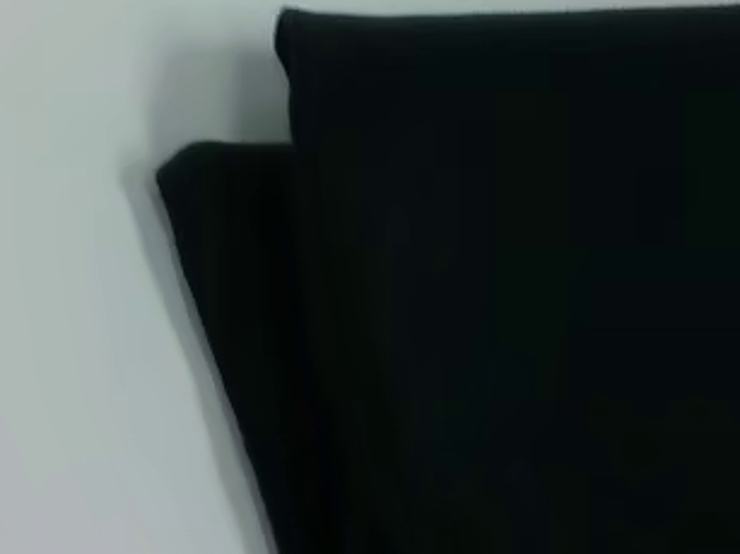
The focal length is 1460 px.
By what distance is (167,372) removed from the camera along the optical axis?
9.67 inches

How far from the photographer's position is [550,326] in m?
0.267

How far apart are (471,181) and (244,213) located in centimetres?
4.4

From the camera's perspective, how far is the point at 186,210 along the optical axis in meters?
0.258

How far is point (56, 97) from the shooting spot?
0.865 ft

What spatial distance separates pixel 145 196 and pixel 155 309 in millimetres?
23

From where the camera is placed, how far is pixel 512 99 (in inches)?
11.46

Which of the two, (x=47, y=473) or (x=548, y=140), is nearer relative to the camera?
(x=47, y=473)

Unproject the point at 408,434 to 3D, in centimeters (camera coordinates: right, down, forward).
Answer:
(0.6, 2.6, 24.2)

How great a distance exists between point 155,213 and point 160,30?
1.63 inches

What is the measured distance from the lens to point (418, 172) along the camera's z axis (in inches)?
10.62

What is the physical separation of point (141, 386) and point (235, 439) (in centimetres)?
1.8

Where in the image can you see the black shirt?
(666, 401)

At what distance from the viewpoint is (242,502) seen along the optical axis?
240 mm

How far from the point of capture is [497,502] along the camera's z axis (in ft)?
0.792

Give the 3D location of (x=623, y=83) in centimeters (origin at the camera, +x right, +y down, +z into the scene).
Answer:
(5.2, -4.0, 30.5)
